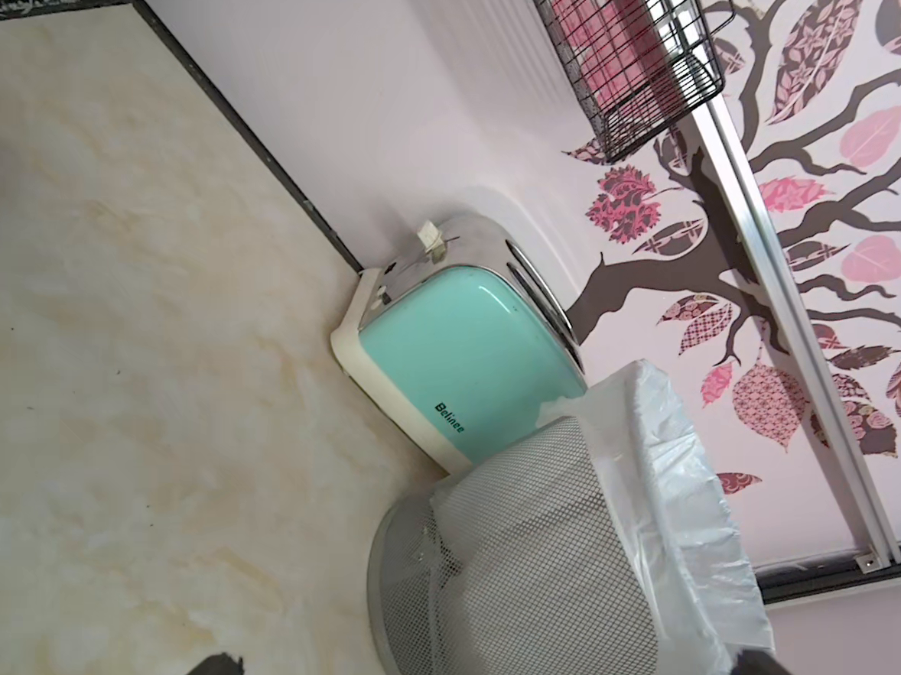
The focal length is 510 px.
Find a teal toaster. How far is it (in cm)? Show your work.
Position in the image: (453, 338)
Edges: (376, 403), (543, 283)
Apparent size = √((543 − 376)² + (403 − 283)²) = 206 px
Actual size ≈ 21.6 cm
Distance from the camera = focal length × actual size / apparent size = 510 × 21.6 / 206 = 53.5 cm
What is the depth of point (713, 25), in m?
0.470
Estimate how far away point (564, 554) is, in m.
0.368
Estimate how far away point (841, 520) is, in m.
0.854
